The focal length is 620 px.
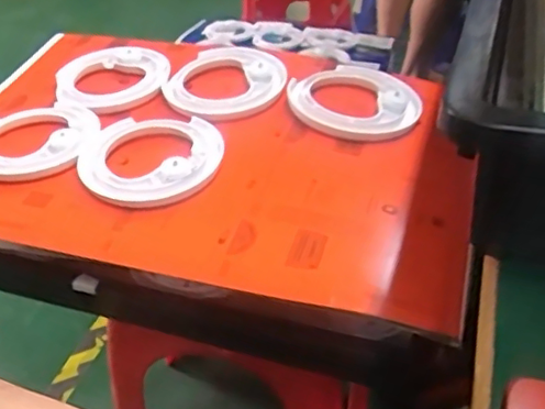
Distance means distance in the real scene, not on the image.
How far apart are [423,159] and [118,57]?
1.283 ft

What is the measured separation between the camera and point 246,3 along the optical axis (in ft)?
8.029

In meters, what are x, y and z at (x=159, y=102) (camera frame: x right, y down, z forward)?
(-0.123, -0.111, 0.677)

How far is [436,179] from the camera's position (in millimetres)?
552

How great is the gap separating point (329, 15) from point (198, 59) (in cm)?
166.6

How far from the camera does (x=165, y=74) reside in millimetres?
723

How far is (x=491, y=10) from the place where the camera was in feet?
1.017

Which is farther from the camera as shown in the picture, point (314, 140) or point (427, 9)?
point (427, 9)

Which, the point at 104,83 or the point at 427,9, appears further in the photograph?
the point at 427,9

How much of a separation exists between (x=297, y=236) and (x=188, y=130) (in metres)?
0.178

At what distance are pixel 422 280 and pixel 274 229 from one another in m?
0.128

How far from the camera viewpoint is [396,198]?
54.1 centimetres

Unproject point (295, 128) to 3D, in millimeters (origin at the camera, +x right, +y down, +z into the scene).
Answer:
(22, -76, 628)

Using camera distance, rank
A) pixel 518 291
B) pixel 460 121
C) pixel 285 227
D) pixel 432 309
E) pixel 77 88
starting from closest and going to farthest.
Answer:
pixel 460 121, pixel 518 291, pixel 432 309, pixel 285 227, pixel 77 88

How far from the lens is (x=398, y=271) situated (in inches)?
18.80

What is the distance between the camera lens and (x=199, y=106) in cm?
65.0

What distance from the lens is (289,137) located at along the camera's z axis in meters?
0.619

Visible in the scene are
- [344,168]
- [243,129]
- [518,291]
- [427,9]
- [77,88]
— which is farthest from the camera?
[427,9]

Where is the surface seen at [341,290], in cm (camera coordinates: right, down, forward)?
(5.0, 6.3, 45.6)

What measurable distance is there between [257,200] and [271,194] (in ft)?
0.045

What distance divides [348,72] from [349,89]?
0.019 metres

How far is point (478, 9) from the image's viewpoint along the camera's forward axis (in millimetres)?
327
